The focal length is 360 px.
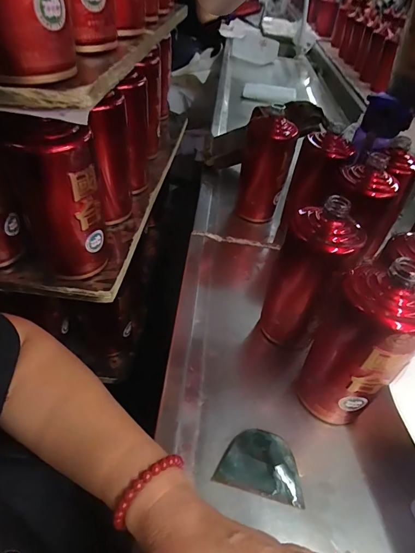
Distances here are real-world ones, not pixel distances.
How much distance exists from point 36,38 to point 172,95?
1598 mm

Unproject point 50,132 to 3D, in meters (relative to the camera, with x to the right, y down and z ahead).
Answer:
(-0.141, -0.130, 0.326)

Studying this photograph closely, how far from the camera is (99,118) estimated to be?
43.5 centimetres

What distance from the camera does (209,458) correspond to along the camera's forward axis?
1.166 ft

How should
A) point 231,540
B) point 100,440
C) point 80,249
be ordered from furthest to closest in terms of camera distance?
point 80,249 > point 100,440 > point 231,540

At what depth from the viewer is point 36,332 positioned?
338 mm

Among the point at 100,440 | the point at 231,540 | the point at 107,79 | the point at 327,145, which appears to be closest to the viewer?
the point at 231,540

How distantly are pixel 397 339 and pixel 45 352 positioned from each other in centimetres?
30.5

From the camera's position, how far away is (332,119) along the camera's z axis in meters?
2.019

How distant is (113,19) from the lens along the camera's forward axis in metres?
0.391

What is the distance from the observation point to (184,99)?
5.896ft

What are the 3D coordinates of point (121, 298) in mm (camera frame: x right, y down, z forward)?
(-126, 31, 527)

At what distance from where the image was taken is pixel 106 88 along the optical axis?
35.4cm

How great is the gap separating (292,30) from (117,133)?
2069 mm

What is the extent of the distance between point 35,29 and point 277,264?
32.4 centimetres

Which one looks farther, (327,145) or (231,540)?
(327,145)

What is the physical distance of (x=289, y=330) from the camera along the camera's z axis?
0.453 meters

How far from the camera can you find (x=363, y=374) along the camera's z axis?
1.082 feet

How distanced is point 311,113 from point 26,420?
75.8cm

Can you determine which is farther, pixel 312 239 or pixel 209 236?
pixel 209 236

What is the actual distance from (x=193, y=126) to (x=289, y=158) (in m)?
1.382

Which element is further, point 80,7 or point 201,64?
point 201,64

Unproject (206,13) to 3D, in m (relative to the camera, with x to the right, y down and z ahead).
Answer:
(-0.005, -1.530, 2.097)
